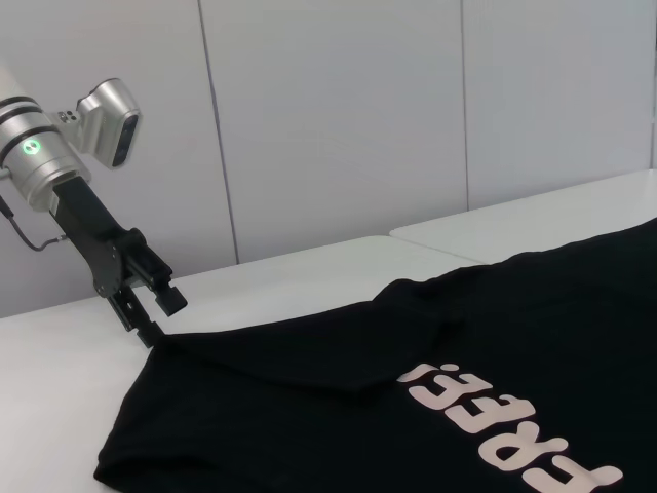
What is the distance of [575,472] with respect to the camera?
13.15 inches

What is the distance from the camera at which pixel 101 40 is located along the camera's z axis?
2.501ft

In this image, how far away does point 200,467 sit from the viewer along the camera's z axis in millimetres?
370

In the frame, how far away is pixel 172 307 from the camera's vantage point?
52.2 centimetres

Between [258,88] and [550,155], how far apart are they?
0.528m

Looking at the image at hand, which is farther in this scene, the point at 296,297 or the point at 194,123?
the point at 194,123

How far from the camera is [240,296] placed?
0.700m

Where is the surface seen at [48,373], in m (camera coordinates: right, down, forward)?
(-0.248, 0.109, 0.545)

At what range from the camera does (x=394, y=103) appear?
36.75 inches

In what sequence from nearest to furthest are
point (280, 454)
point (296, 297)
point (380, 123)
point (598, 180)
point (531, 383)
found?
point (280, 454) < point (531, 383) < point (296, 297) < point (380, 123) < point (598, 180)

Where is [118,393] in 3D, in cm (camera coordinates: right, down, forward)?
(-17.0, 11.5, 49.2)

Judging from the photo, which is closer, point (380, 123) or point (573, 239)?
point (573, 239)

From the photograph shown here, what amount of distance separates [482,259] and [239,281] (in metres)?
0.294

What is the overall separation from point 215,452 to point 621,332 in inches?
13.11

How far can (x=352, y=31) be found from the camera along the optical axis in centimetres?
88.2

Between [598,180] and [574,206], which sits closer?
[574,206]

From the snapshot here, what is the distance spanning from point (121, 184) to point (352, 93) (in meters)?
0.346

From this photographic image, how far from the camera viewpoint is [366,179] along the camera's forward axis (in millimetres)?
946

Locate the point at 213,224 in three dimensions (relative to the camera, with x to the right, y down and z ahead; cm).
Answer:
(-17.0, -3.3, 87.1)

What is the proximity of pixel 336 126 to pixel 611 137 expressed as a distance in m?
0.531

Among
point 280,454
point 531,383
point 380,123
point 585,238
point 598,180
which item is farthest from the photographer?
point 598,180

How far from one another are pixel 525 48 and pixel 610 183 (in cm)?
29.1

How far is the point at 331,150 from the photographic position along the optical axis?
91.2 centimetres
